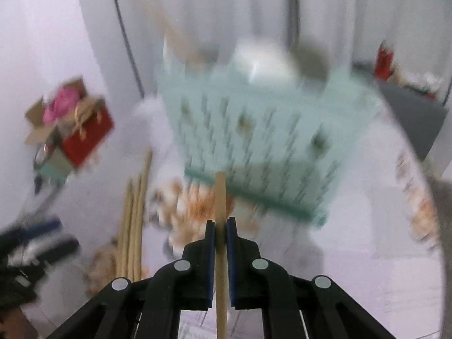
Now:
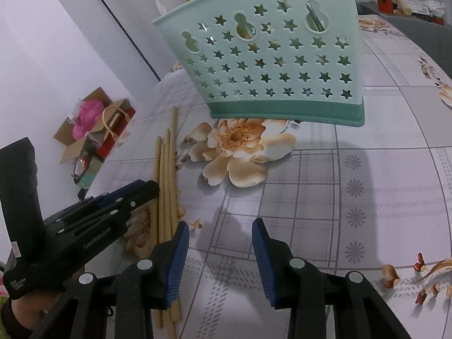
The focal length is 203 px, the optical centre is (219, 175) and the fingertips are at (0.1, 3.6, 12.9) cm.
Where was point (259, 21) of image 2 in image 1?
[264, 120]
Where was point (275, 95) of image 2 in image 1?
[252, 180]
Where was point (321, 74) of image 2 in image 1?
[303, 178]
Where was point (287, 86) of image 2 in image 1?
[266, 177]
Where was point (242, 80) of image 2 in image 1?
[225, 158]
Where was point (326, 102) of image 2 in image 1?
[298, 199]
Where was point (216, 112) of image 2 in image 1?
[191, 173]
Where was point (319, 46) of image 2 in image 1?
[313, 159]
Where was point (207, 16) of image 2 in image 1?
[213, 96]
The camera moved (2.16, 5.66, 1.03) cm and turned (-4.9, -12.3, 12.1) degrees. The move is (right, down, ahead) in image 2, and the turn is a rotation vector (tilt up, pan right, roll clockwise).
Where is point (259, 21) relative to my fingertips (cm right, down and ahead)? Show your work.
Same point in image 1: (264, 120)
Lens distortion: too large to triangulate
Depth by eye ≈ 12.3 cm
Right of the camera ≈ 3.2 cm
Down from the camera ≈ -12.0 cm
From the fingertips = (right, down, depth) - fingertips = (3.2, -12.0, 12.3) - (0.1, 3.6, 12.9) = (3.1, -15.6, -0.6) cm
Would closing now pinch that exact spot? no
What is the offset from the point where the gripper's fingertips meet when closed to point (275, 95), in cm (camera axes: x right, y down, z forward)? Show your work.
Same point in image 1: (252, 180)
Lens distortion: too large to triangulate
Depth by eye ≈ 18.6 cm
Right of the camera ≈ 5.7 cm
Down from the camera ≈ -7.9 cm
From the fingertips = (right, down, depth) - fingertips = (5.7, -7.9, 18.6) - (0.1, 3.6, 12.9) = (5.6, -11.5, 5.7) cm
Would closing now pinch that exact spot? no
